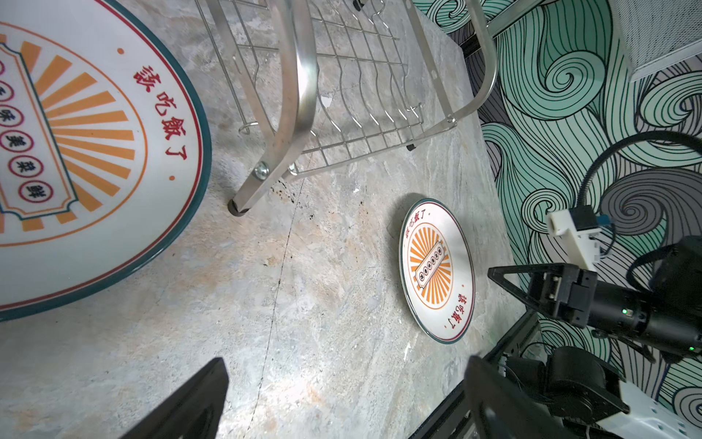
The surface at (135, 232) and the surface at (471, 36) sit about 37 inches from each other.
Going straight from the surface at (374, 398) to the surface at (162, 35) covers 15 inches.
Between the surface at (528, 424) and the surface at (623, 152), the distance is 31 inches.
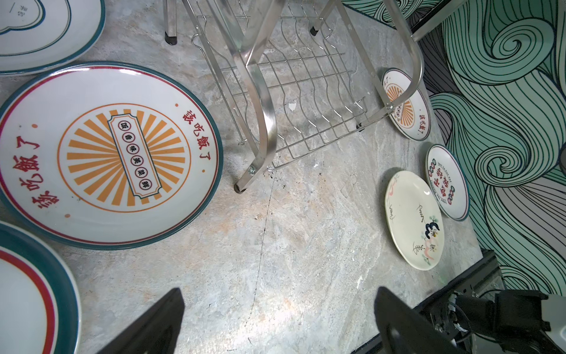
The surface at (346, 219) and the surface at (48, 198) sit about 15 inches from each other.
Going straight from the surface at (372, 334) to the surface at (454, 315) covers 9 inches.
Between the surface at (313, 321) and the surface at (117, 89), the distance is 15 inches.
